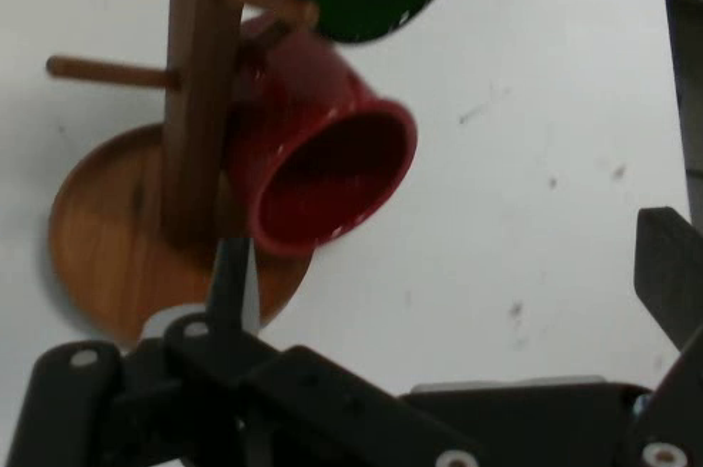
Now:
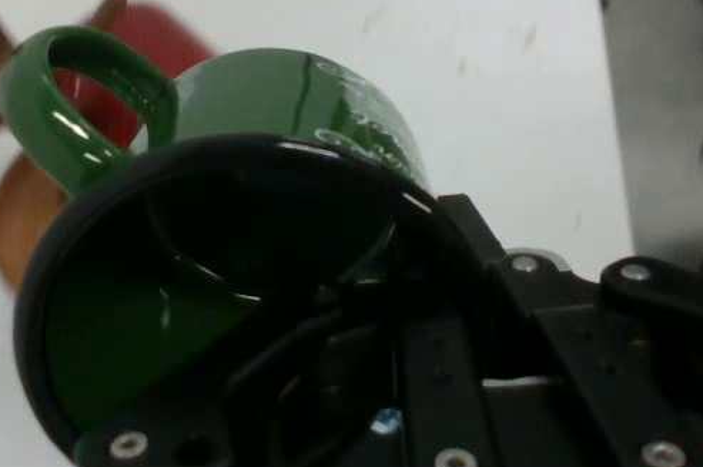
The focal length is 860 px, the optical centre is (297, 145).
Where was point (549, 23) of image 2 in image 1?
[636, 164]
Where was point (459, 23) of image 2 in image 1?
[552, 142]
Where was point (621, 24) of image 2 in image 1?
hidden
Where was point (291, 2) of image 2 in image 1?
[389, 80]
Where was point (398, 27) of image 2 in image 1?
[492, 130]
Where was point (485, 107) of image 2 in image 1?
[574, 224]
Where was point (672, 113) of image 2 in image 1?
hidden
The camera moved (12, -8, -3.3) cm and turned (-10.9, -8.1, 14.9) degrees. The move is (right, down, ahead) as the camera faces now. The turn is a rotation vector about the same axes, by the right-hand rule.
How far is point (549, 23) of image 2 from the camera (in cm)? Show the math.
Same point in image 1: (636, 164)
Lens distortion: small
With the camera's turn undone = (636, 164) rotated by (10.9, 8.1, -14.9) degrees = (766, -118)
Parallax in x = 766 − 549 = 217 px
Pixels from centre = 766 − 297 = 469 px
Depth = (focal length × move right − pixels from centre × move ahead) / parallax = (860 × 12 − 469 × (-3.3)) / 217 = (10320 − (-1547.7)) / 217 = 11867.7 / 217 = 54.7 cm
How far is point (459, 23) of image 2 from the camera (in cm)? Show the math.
Same point in image 1: (552, 142)
Lens distortion: small
With the camera's turn undone = (552, 142) rotated by (10.9, 8.1, -14.9) degrees = (667, -115)
Parallax in x = 667 − 459 = 208 px
Pixels from centre = 667 − 297 = 370 px
Depth = (focal length × move right − pixels from centre × move ahead) / parallax = (860 × 12 − 370 × (-3.3)) / 208 = (10320 − (-1221)) / 208 = 11541 / 208 = 55.5 cm
